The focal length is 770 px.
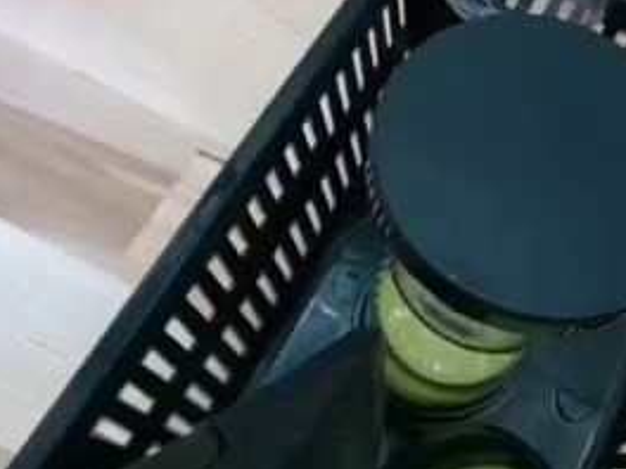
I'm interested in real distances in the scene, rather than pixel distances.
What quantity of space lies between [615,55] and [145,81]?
0.148 meters

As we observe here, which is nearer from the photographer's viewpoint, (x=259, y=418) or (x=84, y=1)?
(x=259, y=418)

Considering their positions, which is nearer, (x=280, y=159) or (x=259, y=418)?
(x=259, y=418)

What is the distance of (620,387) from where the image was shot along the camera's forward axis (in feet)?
0.600

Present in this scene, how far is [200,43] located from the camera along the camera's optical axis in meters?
0.226

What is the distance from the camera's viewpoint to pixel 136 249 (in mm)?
204

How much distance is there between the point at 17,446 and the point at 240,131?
0.091 m

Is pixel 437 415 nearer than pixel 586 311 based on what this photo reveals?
No

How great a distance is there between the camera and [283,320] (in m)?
0.189

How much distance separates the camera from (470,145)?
0.098 meters

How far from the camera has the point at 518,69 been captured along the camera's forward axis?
0.334ft

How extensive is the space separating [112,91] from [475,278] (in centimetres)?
15.4

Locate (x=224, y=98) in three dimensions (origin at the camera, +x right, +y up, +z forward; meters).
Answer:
(-0.022, 0.037, 0.219)

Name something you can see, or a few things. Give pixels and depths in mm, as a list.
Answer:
- black lid (534, 169): 96 mm
- black basket (200, 313): 155 mm

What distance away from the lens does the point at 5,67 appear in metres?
0.224

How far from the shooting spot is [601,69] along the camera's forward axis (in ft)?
0.332

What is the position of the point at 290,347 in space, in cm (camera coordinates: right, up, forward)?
(-0.4, -2.7, 18.9)
